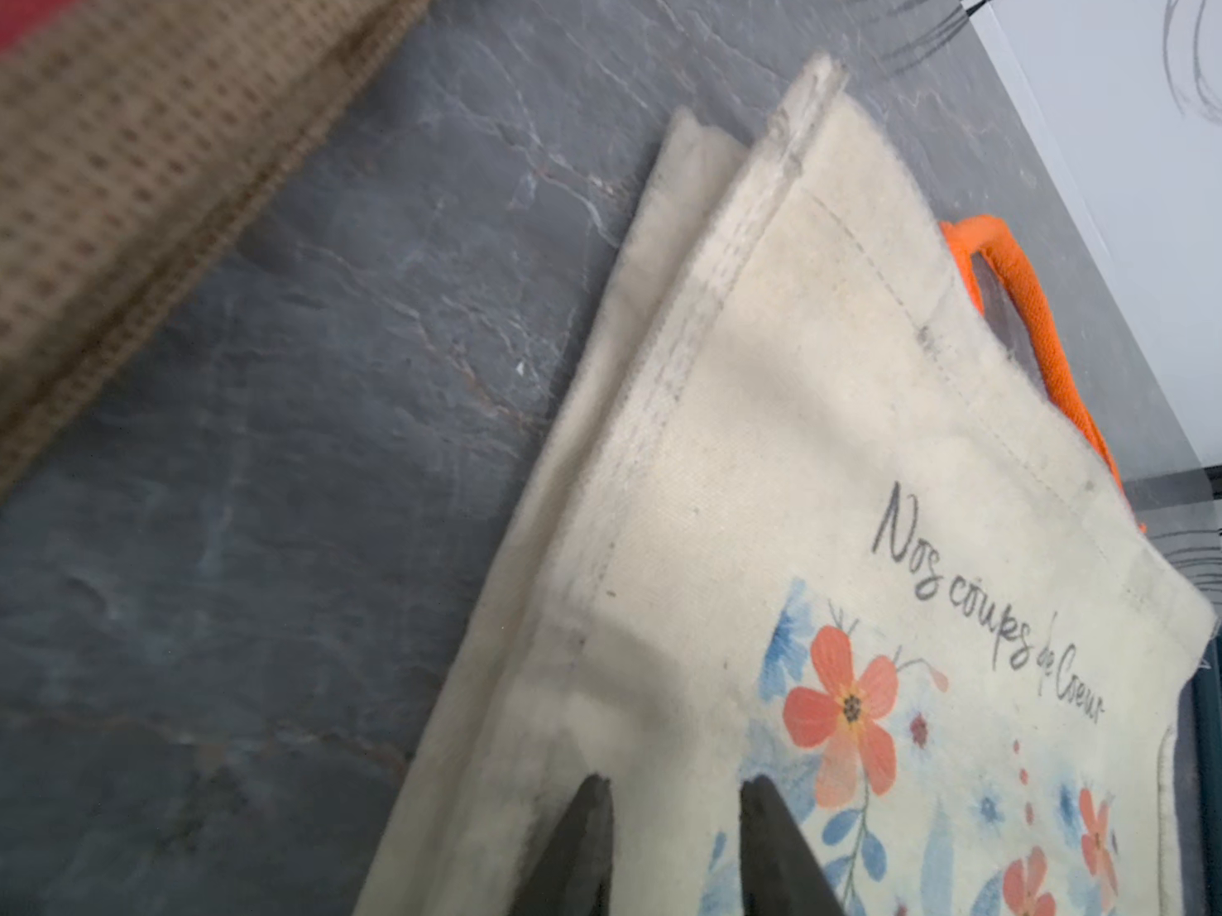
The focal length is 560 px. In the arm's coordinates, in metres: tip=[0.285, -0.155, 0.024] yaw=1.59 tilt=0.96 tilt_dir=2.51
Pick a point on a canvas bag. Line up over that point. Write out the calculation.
Canvas bag: at (946, 692)
Going straight down, the gripper lands at: (642, 780)
Gap right in the image ≈ 0.103 m
Gap up in the image ≈ 0.008 m
Image right, in the arm's axes = (cos(yaw), sin(yaw)) = (cos(1.59), sin(1.59)) = (-0.019, 1.000)
Image up, in the arm's axes = (-sin(yaw), cos(yaw)) = (-1.000, -0.019)
Move = gap right × image right + gap up × image up = 0.103 × (-0.019, 1.000) + 0.008 × (-1.000, -0.019) = (-0.010, 0.103) m
Goal = tip + move = (0.285, -0.155) + (-0.010, 0.103) = (0.275, -0.052) m
Distance to move = √((-0.010)² + 0.103²) = 0.103 m
Lined up before the move (within 0.02 m)? 0.103 ≥ 0.02, so no
